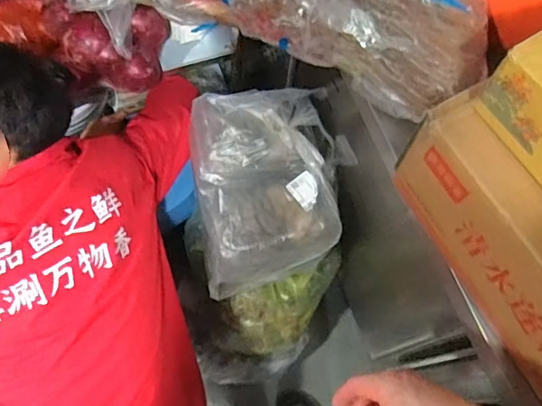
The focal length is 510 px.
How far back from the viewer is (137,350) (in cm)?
82.0

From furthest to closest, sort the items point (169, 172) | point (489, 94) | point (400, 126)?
point (169, 172) → point (400, 126) → point (489, 94)

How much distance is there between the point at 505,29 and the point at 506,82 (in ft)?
0.837

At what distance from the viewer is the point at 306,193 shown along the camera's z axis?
37.17 inches

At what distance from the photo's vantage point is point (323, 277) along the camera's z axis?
1137 mm

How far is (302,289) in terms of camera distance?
3.577 ft

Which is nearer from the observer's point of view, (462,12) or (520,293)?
(520,293)

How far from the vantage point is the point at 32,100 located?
73.7cm

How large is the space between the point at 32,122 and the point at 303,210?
480 millimetres

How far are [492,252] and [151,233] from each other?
21.62 inches

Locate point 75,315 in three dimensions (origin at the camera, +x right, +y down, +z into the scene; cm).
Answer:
(-28.6, 16.3, 75.6)

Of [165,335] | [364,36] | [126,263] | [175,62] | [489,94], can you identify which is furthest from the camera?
[175,62]

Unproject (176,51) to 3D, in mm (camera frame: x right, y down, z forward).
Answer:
(-227, -363, 1199)

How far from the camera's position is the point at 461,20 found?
649 mm

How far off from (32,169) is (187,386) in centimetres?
47.3

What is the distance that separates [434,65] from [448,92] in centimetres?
4.0

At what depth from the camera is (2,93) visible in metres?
0.719

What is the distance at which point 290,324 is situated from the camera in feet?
3.763

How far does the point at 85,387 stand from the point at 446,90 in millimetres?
646

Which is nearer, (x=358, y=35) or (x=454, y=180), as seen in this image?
(x=454, y=180)

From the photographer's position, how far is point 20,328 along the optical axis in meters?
0.731

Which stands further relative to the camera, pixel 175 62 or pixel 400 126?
pixel 175 62

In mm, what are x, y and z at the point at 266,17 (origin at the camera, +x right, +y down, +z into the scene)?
(-6, -250, 675)
